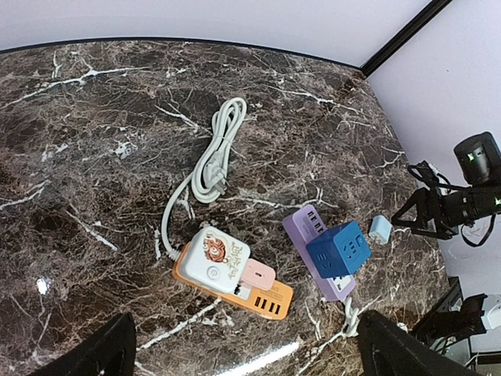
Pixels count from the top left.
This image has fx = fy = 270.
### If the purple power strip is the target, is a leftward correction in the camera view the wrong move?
yes

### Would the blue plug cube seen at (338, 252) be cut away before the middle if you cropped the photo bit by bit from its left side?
no

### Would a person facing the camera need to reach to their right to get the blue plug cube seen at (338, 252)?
no

